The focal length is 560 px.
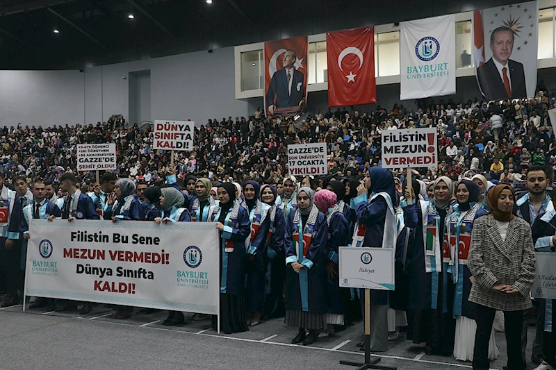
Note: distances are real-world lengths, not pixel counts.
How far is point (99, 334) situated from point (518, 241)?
4825mm

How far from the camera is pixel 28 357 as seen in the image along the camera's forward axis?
5.80m

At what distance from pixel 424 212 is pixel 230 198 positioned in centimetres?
247

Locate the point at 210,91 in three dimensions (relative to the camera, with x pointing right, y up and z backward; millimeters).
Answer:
(-3802, 5264, -31641)

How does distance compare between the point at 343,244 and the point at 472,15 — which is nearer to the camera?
the point at 343,244

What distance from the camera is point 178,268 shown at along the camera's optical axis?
7.05 m

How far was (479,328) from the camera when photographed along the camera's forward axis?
4.82 metres

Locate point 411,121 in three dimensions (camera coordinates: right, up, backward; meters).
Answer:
(5.10, 2.41, -21.48)

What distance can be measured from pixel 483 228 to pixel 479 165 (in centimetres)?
1339

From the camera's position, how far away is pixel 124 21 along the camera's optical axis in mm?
33844

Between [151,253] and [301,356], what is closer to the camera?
[301,356]

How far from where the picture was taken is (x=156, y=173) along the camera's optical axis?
2495 centimetres

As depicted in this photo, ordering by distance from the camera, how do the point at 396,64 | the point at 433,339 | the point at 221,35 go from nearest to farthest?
the point at 433,339
the point at 396,64
the point at 221,35

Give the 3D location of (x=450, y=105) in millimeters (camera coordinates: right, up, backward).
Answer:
(6780, 3138, -22141)

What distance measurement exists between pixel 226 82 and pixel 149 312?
24.3m

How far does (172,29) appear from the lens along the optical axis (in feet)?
108

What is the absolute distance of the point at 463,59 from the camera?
2314 centimetres

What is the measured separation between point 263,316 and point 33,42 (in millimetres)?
35485

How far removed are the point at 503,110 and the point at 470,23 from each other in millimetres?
4777

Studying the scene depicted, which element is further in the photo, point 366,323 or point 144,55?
point 144,55

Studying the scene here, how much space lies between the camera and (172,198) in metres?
7.52

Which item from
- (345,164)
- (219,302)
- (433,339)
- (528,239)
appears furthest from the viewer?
(345,164)

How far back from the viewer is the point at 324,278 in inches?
253
